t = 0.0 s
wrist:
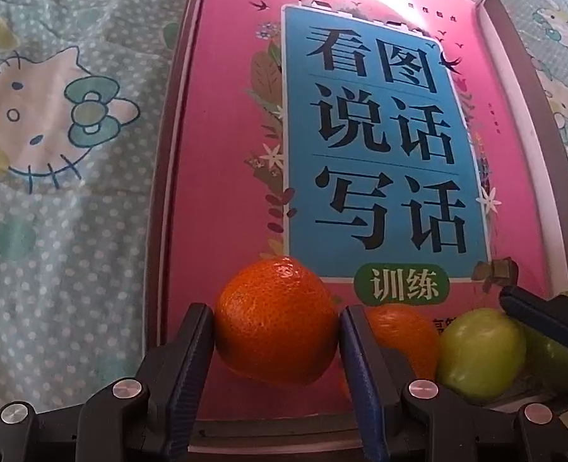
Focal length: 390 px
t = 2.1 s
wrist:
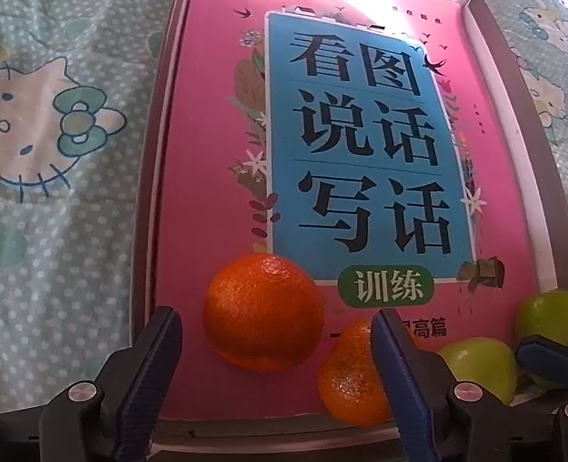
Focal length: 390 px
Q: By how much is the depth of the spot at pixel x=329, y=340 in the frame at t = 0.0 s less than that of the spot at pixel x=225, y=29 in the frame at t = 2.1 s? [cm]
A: 8.2 centimeters
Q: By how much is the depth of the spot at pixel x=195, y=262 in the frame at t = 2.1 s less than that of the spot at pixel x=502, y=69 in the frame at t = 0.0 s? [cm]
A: 7.8 centimeters
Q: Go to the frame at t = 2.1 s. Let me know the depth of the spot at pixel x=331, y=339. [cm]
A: about 15.8 centimeters
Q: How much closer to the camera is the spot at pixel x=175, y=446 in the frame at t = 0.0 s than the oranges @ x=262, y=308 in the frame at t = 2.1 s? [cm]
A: 5.0 centimeters
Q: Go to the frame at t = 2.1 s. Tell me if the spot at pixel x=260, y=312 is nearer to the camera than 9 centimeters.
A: no
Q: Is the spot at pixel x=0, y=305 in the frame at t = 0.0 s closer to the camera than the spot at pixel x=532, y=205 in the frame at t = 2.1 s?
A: yes
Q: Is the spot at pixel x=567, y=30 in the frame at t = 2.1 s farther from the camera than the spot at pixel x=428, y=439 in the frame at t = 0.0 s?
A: yes
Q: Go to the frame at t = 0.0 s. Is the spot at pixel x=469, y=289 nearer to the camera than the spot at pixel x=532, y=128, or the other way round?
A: the spot at pixel x=469, y=289
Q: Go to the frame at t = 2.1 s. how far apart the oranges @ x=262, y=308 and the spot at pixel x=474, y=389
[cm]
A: about 6.7 centimeters
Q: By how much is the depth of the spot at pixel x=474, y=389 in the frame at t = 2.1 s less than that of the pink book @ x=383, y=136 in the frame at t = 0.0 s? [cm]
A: 11.0 centimeters
